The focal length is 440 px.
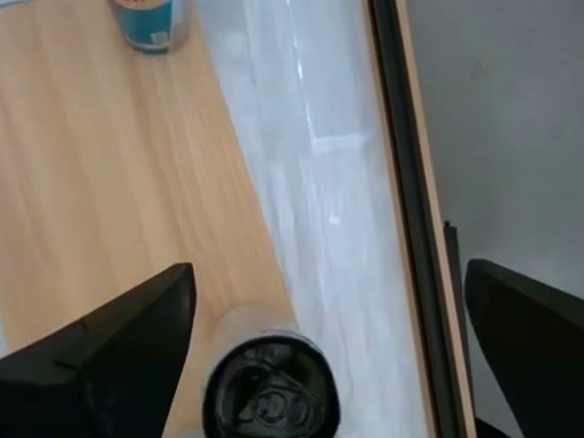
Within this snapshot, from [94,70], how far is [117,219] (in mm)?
114

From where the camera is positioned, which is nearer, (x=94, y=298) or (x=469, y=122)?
(x=94, y=298)

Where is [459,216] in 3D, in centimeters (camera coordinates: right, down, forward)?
(49.9, -0.6, 130.5)

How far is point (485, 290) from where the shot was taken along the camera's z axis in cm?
9.7

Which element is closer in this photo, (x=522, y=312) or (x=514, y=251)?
(x=522, y=312)

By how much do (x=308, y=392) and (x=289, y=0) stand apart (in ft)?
1.172

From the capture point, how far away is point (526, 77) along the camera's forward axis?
1.377m

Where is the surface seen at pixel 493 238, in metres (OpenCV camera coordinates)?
(0.602, 0.058, 1.312)

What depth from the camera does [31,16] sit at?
32.0 cm

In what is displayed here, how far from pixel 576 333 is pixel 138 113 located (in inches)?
12.48

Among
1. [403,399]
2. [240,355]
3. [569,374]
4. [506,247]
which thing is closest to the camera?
[569,374]

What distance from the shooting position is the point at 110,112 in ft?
1.059

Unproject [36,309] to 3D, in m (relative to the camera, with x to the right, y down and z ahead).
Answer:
(-0.178, 0.063, 0.300)

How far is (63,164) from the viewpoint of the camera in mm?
314

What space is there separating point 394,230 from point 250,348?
0.251m

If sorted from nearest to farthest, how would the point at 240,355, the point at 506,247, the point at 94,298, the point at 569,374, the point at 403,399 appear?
the point at 569,374 < the point at 240,355 < the point at 94,298 < the point at 403,399 < the point at 506,247

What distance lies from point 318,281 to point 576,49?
4.935 feet

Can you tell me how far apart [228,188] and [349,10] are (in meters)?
0.217

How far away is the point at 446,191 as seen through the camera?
4.292 feet

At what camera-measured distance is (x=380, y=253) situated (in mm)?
386

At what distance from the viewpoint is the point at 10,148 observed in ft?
1.016

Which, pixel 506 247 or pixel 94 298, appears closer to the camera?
pixel 94 298

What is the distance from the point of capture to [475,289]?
0.102m
